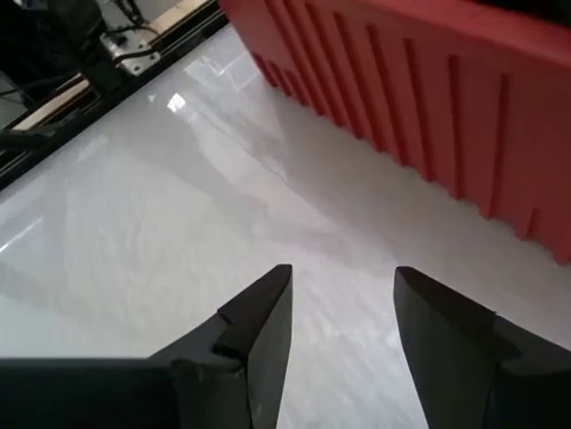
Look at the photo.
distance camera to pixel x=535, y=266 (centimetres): 29.0
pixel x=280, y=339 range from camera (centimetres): 8.5
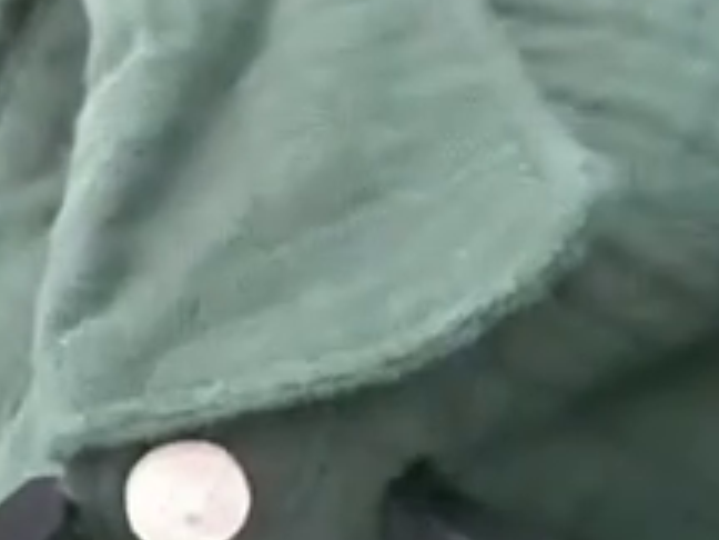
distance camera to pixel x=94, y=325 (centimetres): 9.0
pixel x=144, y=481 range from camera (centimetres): 9.1
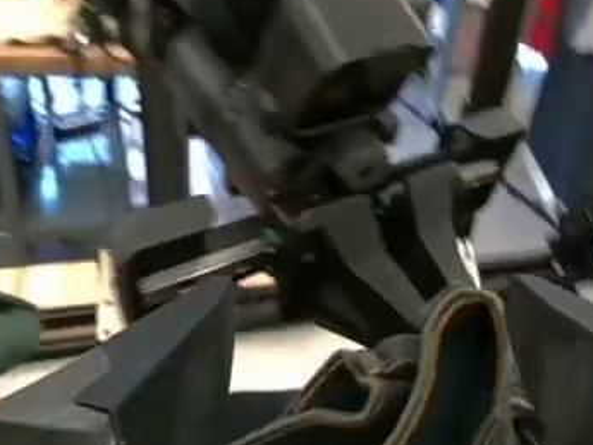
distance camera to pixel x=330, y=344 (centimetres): 75.9
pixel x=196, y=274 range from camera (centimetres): 21.0
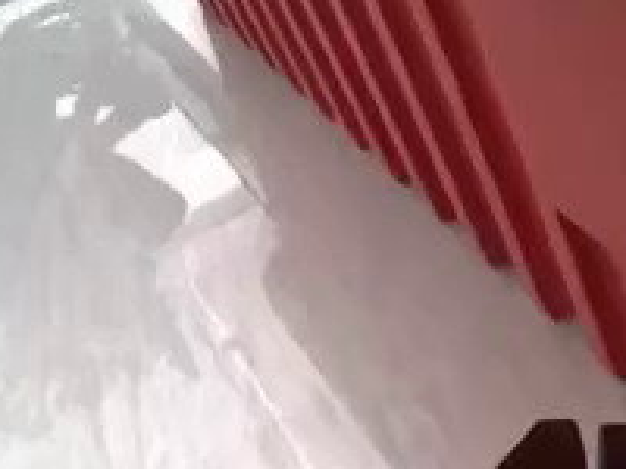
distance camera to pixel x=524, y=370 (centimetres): 26.3
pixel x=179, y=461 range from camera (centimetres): 28.3
